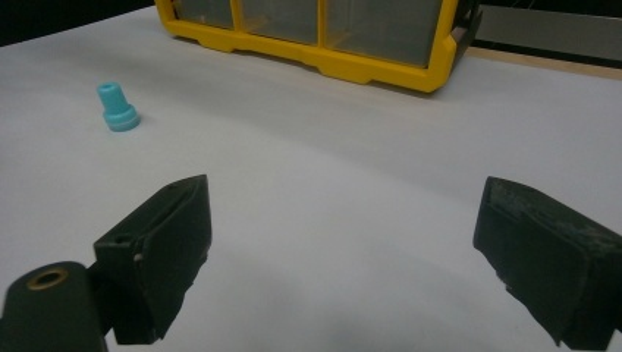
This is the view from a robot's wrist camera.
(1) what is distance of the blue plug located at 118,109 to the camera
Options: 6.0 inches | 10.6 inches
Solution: 10.6 inches
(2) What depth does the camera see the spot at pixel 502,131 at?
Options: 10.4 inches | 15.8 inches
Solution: 10.4 inches
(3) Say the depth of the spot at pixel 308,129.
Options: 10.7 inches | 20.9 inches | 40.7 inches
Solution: 10.7 inches
